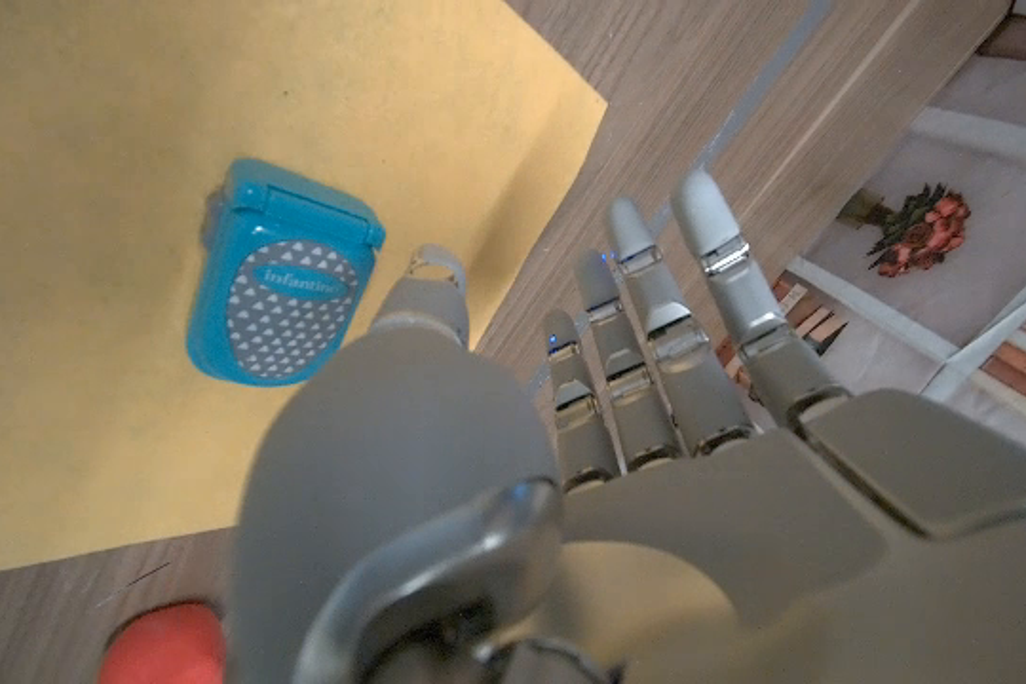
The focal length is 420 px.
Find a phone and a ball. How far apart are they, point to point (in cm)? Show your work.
Phone: at (280, 295), depth ≈ 15.8 cm
Ball: at (158, 654), depth ≈ 24.0 cm
Offset in the image plane ≈ 21.6 cm
Depth offset = 24.0 - 15.8 = 8.2 cm
Total distance = √(offset in the image plane² + depth offset²) = √(21.6² + 8.2²) = 23.1 cm
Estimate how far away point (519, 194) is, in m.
0.227
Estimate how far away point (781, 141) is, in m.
0.340
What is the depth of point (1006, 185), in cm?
39.6
